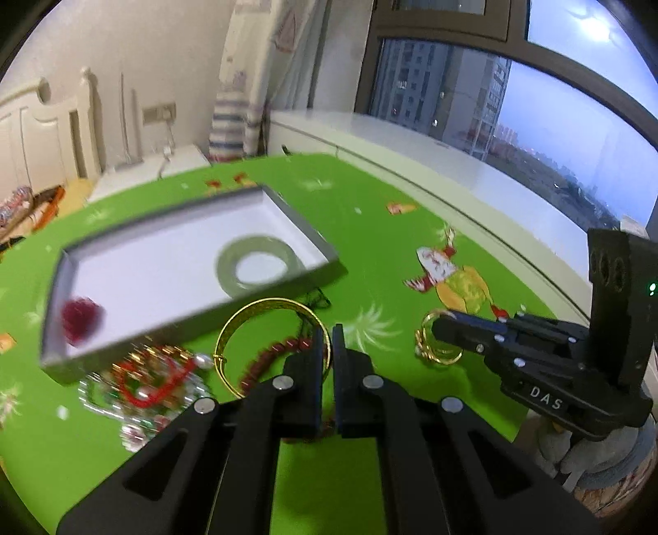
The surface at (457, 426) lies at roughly 2.2 in from the camera.
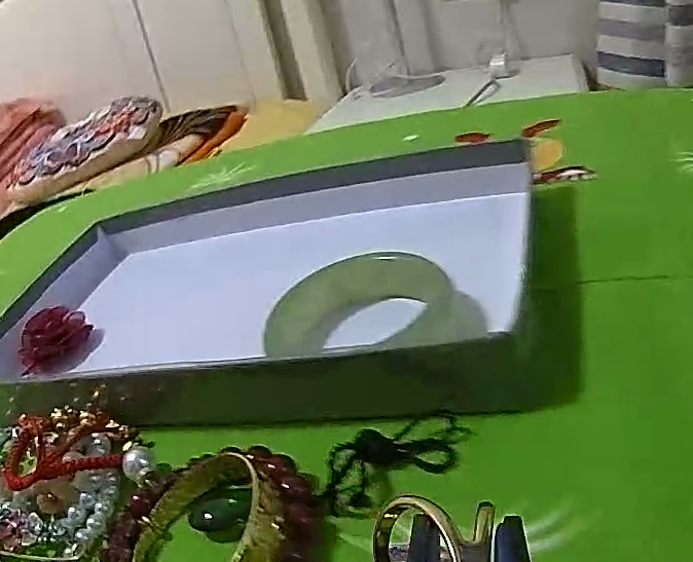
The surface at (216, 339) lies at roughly 11.4 in from the camera.
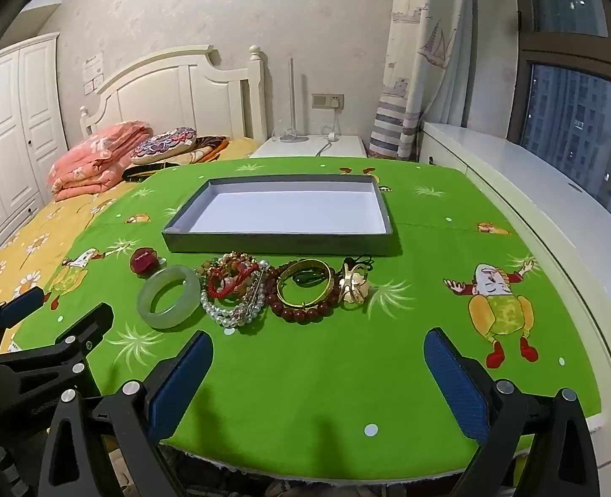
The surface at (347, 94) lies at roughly 48.4 in from the camera.
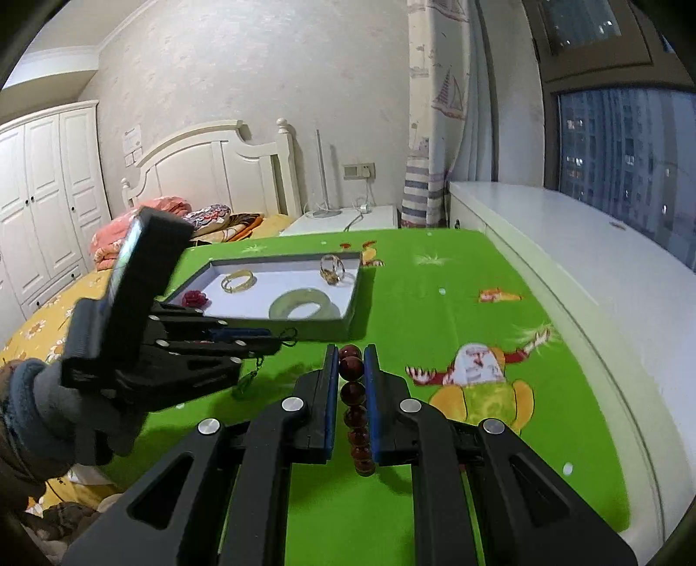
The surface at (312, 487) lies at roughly 5.9 in from the camera.
